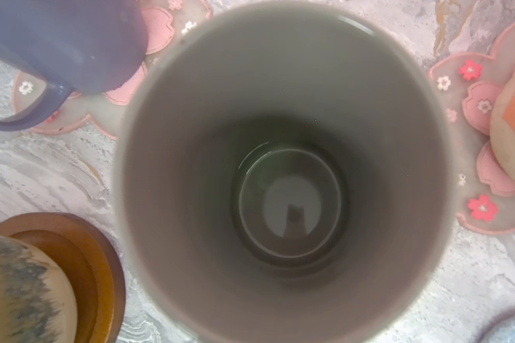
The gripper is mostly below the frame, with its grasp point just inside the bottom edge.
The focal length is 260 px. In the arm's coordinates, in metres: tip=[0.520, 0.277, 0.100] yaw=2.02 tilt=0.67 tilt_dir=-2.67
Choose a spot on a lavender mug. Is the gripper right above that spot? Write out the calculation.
Lavender mug: pixel (65, 20)
Where the gripper would land: (289, 290)
Gap right in the image: about -0.112 m
Gap up in the image: about 0.129 m
Image right, in the arm's axes = (cos(yaw), sin(yaw)) = (cos(2.02), sin(2.02)) = (-0.434, 0.901)
Image up, in the arm's axes = (-sin(yaw), cos(yaw)) = (-0.901, -0.434)
Move = gap right * image right + gap up * image up = -0.112 * (-0.434, 0.901) + 0.129 * (-0.901, -0.434) = (-0.068, -0.157) m
Goal = tip + move = (0.520, 0.277) + (-0.068, -0.157) = (0.452, 0.120) m
Distance to move = sqrt((-0.068)^2 + (-0.157)^2) = 0.171 m
Lined up (within 0.02 m)? 0.171 >= 0.02, so no
